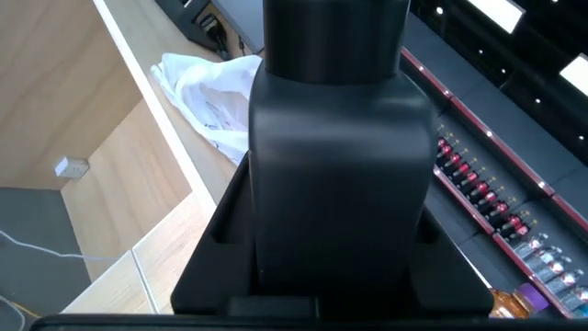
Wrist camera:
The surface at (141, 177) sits 116.7 cm from the camera.
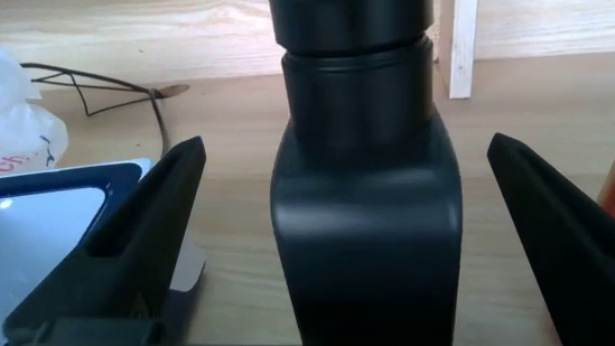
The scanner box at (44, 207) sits 14.5 cm from the camera.
